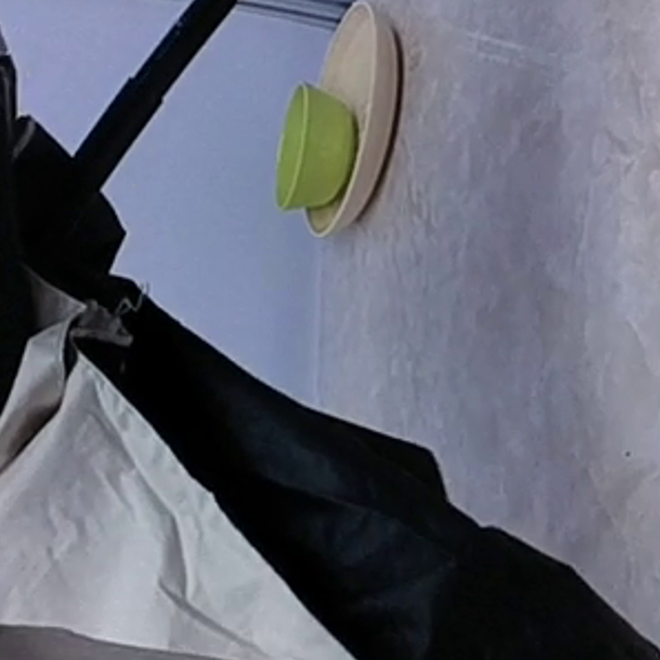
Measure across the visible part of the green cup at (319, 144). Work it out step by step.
True size ≈ 10.1 cm
Edges: (306, 211), (329, 94)
Apparent size = sqrt((329 - 306)^2 + (211 - 94)^2) = 119 px
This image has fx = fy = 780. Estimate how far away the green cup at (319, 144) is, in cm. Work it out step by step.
Depth = focal length * true size / apparent size = 780 * 10.1 / 119 = 66.2 cm
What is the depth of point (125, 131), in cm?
16.8
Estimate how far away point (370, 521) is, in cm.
14.4
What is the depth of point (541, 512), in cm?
32.6
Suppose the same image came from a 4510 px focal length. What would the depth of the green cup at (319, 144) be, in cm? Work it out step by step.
Depth = focal length * true size / apparent size = 4510 * 10.1 / 119 = 382.8 cm
